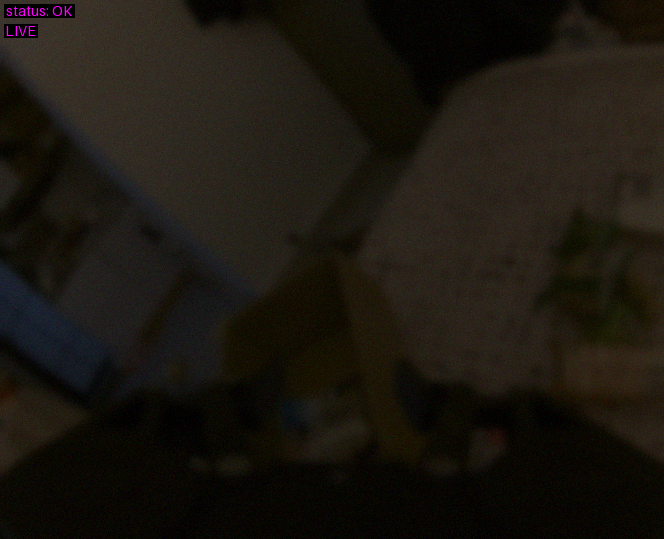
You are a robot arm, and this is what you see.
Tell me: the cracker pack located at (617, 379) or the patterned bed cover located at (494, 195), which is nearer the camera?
cracker pack
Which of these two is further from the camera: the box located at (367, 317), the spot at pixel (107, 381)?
spot at pixel (107, 381)
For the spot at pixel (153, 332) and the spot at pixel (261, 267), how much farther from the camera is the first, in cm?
78.1
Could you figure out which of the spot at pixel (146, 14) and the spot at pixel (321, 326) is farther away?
spot at pixel (146, 14)
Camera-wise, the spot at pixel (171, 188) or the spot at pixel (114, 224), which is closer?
spot at pixel (171, 188)
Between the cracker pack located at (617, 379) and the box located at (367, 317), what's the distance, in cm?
18.6
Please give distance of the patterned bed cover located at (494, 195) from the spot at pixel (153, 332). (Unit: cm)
234.2
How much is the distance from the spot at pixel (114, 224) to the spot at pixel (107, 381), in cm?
126.5
